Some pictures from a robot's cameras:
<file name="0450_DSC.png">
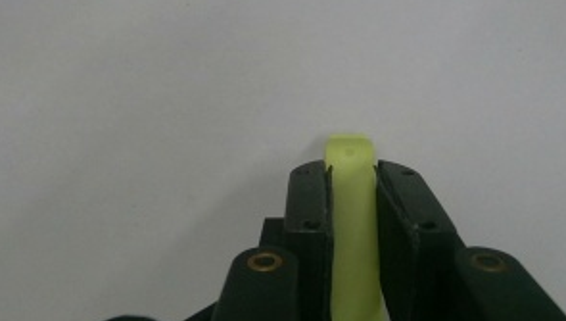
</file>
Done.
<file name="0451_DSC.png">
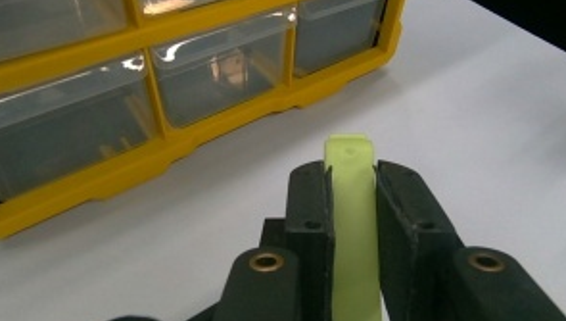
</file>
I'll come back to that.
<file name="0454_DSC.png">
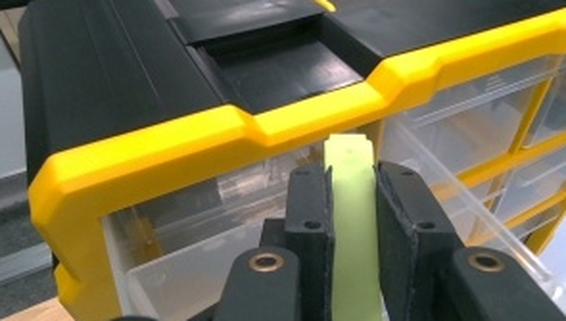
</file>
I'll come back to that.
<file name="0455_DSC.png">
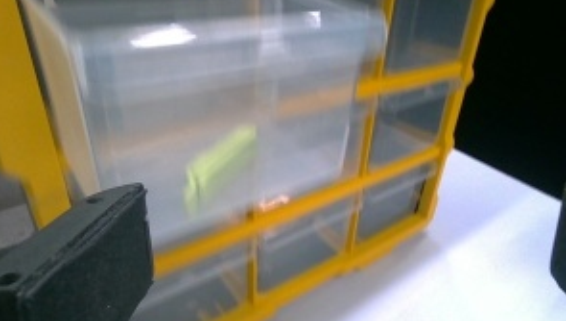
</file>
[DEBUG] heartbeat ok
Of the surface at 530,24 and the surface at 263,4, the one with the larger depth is the surface at 530,24.
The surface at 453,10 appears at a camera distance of 36.6 cm.
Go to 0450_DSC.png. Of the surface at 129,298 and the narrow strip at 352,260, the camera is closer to the narrow strip at 352,260.
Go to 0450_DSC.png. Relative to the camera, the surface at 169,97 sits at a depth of 12.8 cm.
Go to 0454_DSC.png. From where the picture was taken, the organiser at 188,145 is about 13.7 cm away.
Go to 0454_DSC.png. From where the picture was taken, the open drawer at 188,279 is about 13.8 cm away.
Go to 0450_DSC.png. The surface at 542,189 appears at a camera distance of 11.6 cm.
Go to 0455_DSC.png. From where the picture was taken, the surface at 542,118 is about 102.1 cm away.
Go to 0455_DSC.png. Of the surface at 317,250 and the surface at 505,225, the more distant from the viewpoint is the surface at 505,225.
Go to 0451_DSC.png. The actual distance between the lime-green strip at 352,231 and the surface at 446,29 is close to 50.1 cm.
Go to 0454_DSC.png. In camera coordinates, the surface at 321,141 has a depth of 16.5 cm.
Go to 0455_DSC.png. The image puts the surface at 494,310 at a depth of 40.7 cm.
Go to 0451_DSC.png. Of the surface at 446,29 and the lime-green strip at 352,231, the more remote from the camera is the surface at 446,29.
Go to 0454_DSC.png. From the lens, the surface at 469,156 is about 25.1 cm away.
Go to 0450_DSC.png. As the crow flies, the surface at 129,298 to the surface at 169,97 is 5.8 cm.
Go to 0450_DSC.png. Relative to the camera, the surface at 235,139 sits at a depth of 12.2 cm.
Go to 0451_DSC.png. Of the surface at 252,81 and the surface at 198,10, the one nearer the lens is the surface at 198,10.
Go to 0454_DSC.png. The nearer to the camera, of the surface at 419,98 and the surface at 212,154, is the surface at 212,154.
